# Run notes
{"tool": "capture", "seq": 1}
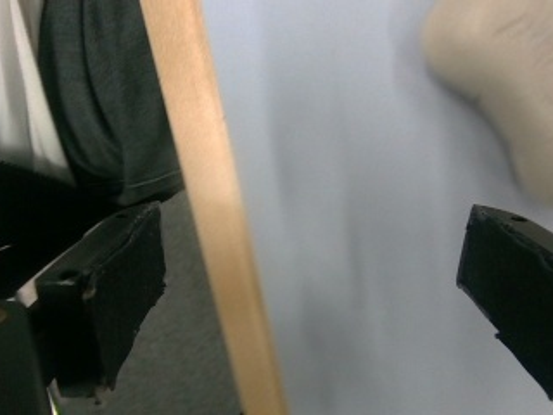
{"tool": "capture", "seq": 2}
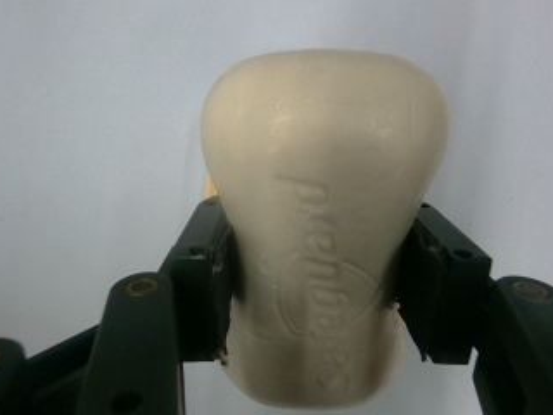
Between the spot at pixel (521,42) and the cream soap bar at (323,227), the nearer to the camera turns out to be the cream soap bar at (323,227).
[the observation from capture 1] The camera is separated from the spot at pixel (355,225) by 7 in.
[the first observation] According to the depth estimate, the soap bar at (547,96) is 5 in from the camera.
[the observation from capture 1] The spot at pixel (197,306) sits 37 in from the camera.
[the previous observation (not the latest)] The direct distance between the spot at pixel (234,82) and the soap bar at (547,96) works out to 5 in.
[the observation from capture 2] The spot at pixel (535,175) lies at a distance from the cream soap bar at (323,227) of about 7 in.
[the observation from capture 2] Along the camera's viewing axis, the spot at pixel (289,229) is 3 in out.
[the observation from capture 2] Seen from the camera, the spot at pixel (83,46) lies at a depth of 7 in.
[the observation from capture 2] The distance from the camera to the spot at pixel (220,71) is 7 in.
